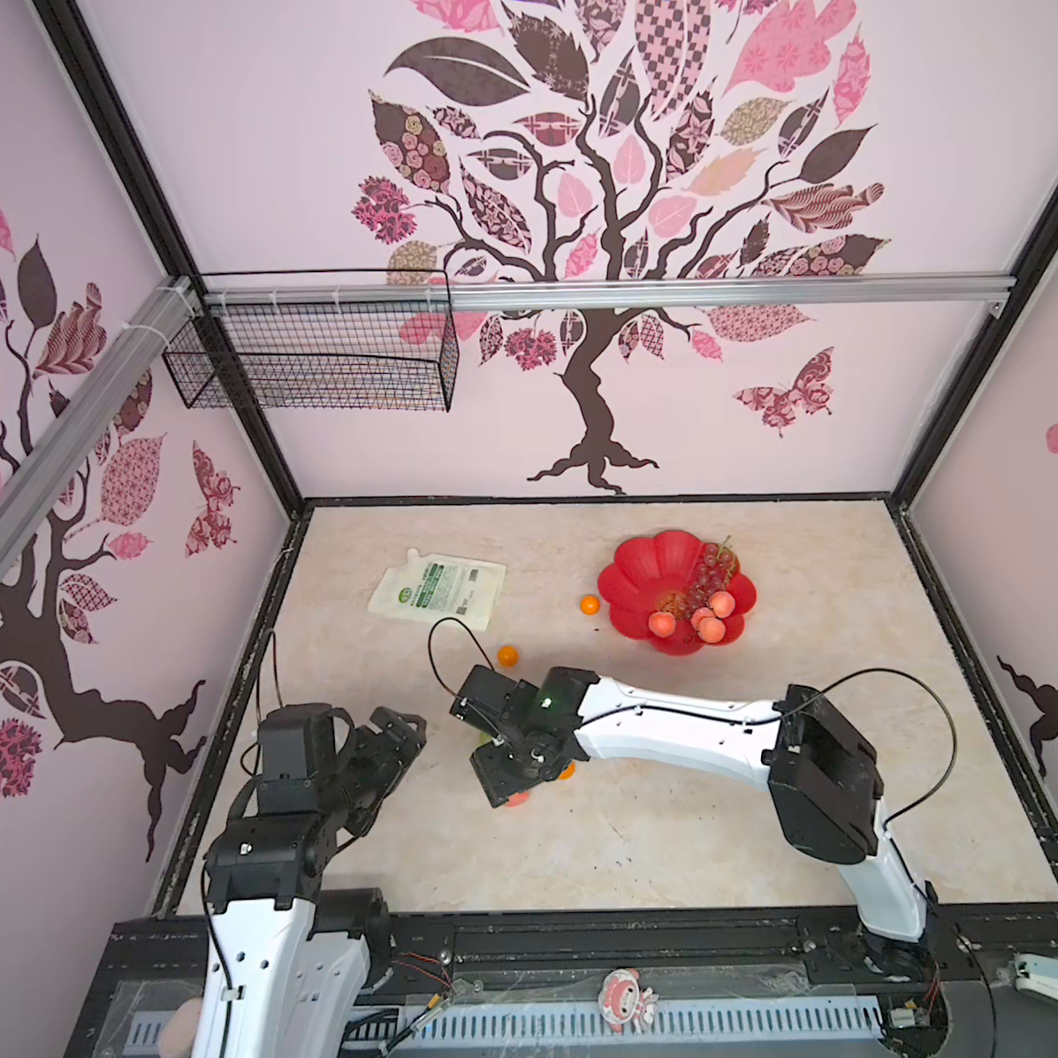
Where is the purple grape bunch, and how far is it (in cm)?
(718, 564), 105.8 cm
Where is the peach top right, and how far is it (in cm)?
(722, 604), 103.1 cm
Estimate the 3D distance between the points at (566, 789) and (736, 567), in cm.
45.2
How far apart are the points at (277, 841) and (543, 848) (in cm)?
41.9
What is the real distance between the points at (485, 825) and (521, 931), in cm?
13.3
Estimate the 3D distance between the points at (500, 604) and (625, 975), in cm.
56.9
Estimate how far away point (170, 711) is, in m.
0.897
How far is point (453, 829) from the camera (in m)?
0.858
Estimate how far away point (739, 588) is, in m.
1.056
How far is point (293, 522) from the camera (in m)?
1.260
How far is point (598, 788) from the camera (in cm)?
89.0
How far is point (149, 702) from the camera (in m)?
0.850
